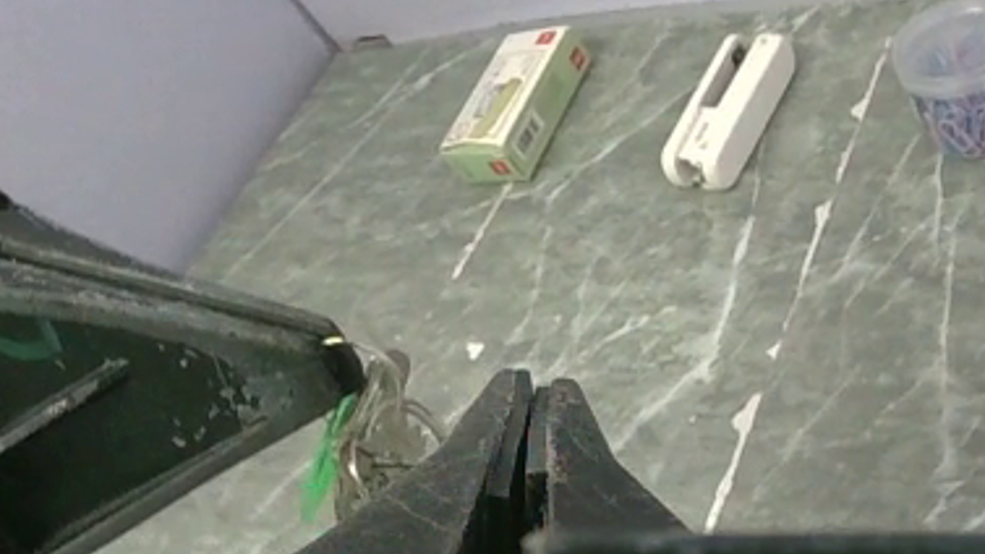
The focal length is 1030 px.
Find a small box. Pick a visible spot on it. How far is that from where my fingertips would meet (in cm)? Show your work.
Where the fingertips would meet: pixel (554, 388), depth ≈ 14.9 cm
Small box: pixel (495, 142), depth ≈ 64.0 cm
Ahead = object depth - fingertip depth = 64.0 - 14.9 = 49.1 cm
Right of the fingertips ≈ -4.7 cm
Down from the fingertips ≈ -9.8 cm
Distance = √(ahead² + right² + down²) = √(49.1² + (-4.7)² + (-9.8)²) = 50.3 cm
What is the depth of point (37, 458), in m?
0.183
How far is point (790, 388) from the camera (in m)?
0.472
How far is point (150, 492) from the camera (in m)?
0.178
